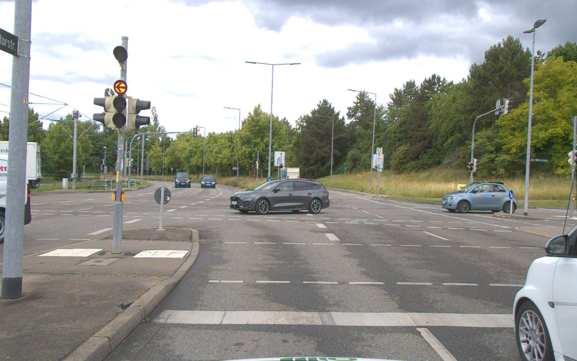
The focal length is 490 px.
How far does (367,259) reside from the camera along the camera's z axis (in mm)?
9434

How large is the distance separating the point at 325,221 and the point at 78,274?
1115 centimetres

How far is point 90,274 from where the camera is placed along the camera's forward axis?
720 centimetres

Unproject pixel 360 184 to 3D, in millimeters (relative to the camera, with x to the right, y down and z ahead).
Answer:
(9099, 931, 65699)

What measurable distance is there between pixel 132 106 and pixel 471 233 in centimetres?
1008

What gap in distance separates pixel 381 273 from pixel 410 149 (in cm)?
6718

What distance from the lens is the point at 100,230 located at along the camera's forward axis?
42.7 feet

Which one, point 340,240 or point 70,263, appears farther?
point 340,240

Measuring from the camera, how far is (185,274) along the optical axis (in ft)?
24.4

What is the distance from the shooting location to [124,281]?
6.57 meters

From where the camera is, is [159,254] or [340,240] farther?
[340,240]

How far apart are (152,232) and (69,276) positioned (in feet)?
15.8

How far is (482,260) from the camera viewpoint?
9316mm

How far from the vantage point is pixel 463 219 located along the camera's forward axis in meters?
19.6

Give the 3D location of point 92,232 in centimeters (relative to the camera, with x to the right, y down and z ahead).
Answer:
(-529, 137, 1277)

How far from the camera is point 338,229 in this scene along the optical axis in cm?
1457

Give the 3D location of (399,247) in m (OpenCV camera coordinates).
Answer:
(2.38, 1.49, 10.87)

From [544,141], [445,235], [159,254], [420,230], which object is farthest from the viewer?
[544,141]

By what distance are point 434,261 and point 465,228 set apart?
7035mm

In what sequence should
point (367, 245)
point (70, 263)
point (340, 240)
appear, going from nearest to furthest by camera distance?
point (70, 263)
point (367, 245)
point (340, 240)

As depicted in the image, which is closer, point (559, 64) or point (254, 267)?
point (254, 267)

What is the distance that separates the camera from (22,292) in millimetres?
5357

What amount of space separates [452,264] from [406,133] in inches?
2761
